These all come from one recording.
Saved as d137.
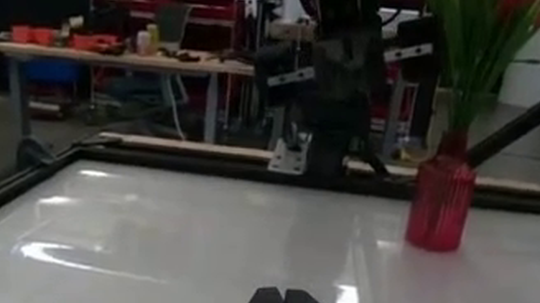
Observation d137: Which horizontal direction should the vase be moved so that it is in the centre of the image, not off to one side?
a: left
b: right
a
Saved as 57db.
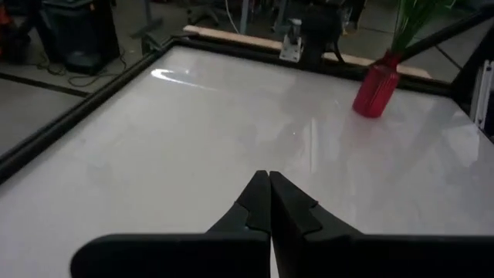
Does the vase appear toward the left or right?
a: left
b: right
b
